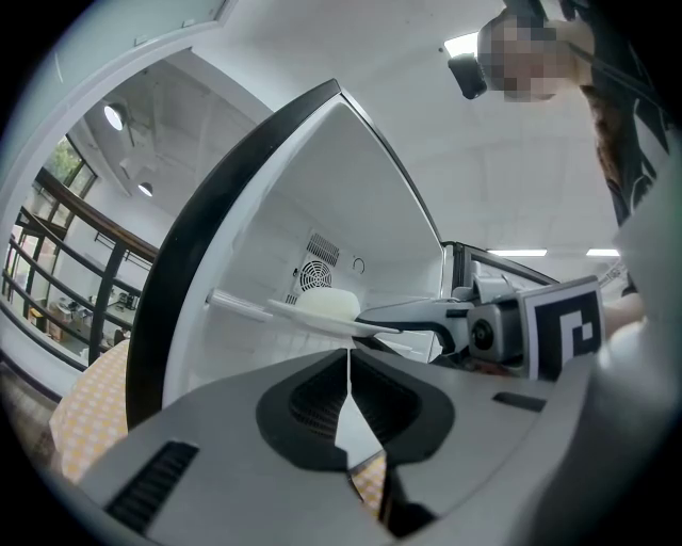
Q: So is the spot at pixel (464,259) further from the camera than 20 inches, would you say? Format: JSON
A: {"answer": false}
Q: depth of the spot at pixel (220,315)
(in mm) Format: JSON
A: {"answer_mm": 227}
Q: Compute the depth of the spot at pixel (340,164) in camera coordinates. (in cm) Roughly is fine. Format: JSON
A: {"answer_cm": 22}
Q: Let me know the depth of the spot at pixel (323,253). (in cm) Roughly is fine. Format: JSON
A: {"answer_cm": 37}
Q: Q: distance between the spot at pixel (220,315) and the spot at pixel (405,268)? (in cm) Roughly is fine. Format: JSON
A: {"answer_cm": 41}
